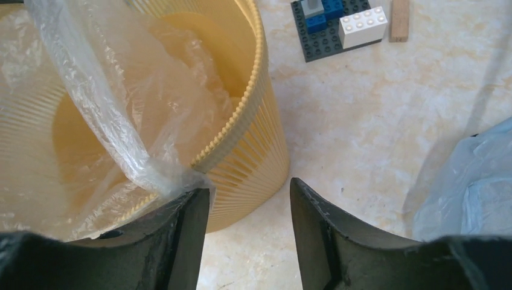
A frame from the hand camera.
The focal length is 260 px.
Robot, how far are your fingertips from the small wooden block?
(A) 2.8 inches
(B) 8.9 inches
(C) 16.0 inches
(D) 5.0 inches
(C)

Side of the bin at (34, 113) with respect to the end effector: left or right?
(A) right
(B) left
(B)

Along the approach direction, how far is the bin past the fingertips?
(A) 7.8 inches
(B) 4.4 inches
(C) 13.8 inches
(B)

